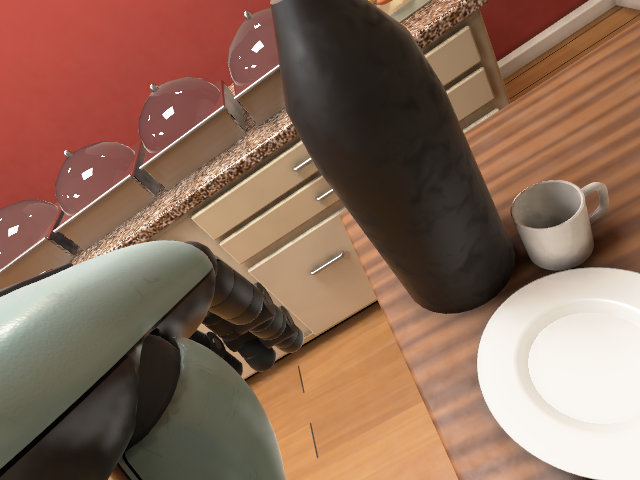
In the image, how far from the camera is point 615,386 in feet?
1.627

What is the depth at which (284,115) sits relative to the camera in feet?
4.546

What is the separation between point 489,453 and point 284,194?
108.7 centimetres

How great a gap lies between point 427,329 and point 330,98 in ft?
1.295

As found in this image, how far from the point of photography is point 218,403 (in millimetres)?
85

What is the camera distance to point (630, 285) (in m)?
0.545

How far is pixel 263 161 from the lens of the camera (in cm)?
139.7

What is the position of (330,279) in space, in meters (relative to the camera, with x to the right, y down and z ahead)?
(0.041, 0.154, 1.726)

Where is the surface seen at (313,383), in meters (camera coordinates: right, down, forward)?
(-0.027, 0.600, 1.852)

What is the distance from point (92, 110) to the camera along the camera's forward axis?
2191mm

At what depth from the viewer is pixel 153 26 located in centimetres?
203.5

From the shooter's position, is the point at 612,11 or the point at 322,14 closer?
the point at 322,14

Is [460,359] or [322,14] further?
[460,359]

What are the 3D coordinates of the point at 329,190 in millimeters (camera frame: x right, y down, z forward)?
(31, -164, 1469)

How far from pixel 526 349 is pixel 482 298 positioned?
0.098 m

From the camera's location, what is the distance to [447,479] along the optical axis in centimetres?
135.1

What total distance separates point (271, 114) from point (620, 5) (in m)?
2.140

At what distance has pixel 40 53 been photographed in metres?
2.004

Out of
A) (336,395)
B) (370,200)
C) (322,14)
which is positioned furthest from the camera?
(336,395)

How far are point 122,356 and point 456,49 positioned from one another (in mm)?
1419

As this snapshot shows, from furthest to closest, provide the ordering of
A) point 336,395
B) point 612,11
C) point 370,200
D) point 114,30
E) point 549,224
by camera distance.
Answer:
1. point 612,11
2. point 114,30
3. point 336,395
4. point 549,224
5. point 370,200

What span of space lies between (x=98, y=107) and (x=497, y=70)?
1.838 meters

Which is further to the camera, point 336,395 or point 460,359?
point 336,395
